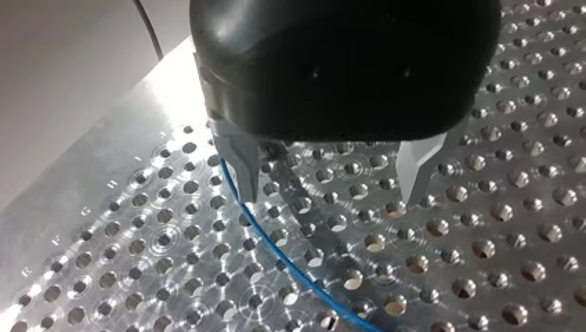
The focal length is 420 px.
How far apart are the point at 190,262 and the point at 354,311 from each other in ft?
0.264

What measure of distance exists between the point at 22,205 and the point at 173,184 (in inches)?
3.55

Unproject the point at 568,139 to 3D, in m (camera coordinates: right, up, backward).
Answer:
(0.128, 0.019, -0.199)

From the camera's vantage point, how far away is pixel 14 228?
0.756 feet

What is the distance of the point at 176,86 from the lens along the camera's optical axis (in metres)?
0.273

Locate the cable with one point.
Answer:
(290, 267)

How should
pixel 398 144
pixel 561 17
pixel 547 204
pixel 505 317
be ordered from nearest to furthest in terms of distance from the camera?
1. pixel 505 317
2. pixel 547 204
3. pixel 398 144
4. pixel 561 17

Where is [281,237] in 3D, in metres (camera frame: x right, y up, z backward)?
(-0.008, -0.028, -0.198)

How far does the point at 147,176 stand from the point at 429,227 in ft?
0.498

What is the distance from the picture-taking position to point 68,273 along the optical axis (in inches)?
8.20

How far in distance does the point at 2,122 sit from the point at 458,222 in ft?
0.994

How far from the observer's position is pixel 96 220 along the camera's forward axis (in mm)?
223

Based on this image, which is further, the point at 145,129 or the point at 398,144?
the point at 145,129

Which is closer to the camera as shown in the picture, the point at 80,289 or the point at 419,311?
the point at 419,311

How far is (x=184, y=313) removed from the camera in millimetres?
186

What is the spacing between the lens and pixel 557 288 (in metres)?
0.164

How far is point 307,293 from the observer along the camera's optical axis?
18.1 cm

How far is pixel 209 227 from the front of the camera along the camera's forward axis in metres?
0.209
